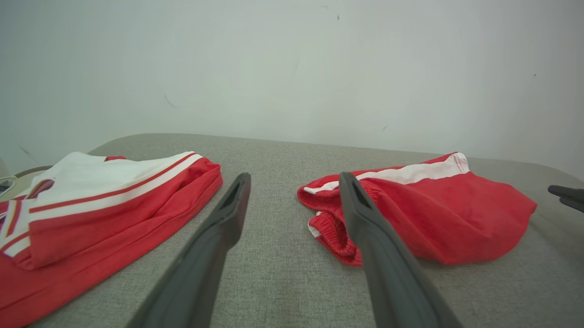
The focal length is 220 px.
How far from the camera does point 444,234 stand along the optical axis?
19.1cm

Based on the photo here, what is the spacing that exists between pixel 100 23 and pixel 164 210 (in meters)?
0.505

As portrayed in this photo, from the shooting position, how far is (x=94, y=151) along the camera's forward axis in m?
0.358

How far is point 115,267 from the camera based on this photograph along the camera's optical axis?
168 millimetres

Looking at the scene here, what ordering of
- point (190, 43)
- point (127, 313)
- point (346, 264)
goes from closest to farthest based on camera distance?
point (127, 313)
point (346, 264)
point (190, 43)

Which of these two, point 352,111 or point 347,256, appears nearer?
point 347,256

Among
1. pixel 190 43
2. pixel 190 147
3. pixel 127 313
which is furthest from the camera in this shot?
pixel 190 43

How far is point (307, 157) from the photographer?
0.359m

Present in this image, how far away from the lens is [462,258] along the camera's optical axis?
0.190m

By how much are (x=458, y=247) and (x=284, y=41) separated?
0.476m

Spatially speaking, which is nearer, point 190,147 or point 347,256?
point 347,256

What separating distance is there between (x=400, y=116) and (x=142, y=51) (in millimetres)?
631

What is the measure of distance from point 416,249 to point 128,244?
0.787 ft

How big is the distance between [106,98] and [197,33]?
278 mm

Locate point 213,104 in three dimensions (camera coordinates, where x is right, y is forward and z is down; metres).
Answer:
(-0.185, 0.540, -0.130)

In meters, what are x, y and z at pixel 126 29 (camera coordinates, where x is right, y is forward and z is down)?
(-0.352, 0.462, -0.278)

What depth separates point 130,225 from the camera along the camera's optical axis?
192mm

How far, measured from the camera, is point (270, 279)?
0.581ft

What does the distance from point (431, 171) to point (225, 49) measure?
0.465 metres

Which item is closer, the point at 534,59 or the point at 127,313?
the point at 127,313

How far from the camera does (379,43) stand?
49.4cm

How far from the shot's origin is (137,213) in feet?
0.657

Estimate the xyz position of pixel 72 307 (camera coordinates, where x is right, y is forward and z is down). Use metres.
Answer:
(-0.153, 0.146, 0.106)
